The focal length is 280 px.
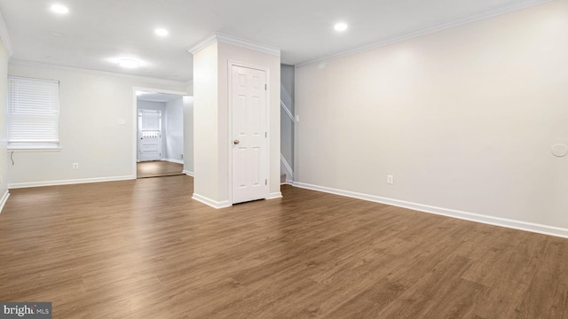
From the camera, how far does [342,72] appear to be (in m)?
4.92

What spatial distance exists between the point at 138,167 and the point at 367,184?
26.1ft

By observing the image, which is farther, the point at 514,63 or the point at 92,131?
the point at 92,131

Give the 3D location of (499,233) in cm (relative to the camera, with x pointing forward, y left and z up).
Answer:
(305, -233, -80)

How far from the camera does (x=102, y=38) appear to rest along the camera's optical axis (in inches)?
167

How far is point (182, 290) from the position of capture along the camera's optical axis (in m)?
1.89

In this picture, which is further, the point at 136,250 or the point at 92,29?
the point at 92,29

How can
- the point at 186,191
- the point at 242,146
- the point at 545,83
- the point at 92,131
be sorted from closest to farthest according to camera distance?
the point at 545,83 < the point at 242,146 < the point at 186,191 < the point at 92,131

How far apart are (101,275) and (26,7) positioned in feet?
10.7

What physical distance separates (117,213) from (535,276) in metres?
4.50

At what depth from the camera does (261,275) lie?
211 centimetres

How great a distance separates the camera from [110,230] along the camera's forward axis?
3.11 m

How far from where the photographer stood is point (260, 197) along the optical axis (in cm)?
464

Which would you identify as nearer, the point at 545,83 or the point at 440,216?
the point at 545,83

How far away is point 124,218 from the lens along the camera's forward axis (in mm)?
3594

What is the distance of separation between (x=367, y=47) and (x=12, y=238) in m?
5.09

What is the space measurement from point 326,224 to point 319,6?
8.27ft

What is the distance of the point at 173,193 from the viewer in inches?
205

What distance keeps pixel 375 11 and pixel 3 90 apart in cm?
545

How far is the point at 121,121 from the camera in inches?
264

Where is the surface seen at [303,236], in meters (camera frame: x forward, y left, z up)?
(2.94, -0.21, -0.80)

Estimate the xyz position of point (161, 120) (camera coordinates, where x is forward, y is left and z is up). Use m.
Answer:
(11.84, 5.17, 1.66)

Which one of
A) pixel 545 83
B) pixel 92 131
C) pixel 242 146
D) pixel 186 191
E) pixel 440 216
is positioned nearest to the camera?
pixel 545 83
